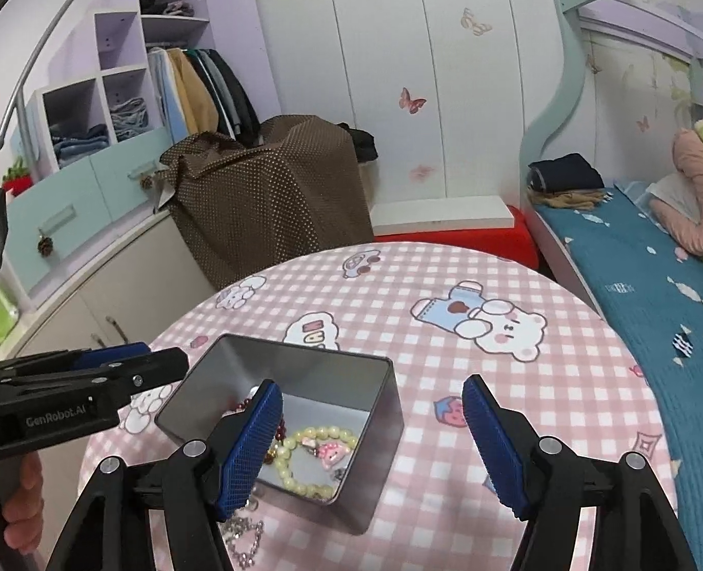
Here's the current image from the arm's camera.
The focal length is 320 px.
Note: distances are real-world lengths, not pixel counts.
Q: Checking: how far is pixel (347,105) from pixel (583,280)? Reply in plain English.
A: Just about 1251 mm.
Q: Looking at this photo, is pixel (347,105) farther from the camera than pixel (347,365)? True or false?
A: true
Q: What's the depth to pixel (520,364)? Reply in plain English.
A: Estimated at 232 mm.
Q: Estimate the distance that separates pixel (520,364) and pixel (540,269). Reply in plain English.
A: Looks like 1184 mm.
